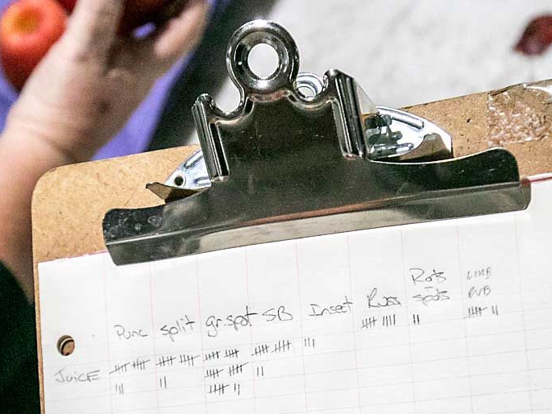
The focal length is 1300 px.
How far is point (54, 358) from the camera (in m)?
0.499
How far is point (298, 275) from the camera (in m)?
0.475
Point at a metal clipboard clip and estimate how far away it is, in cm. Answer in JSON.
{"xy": [306, 167], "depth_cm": 46.3}
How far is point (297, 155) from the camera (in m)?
0.462
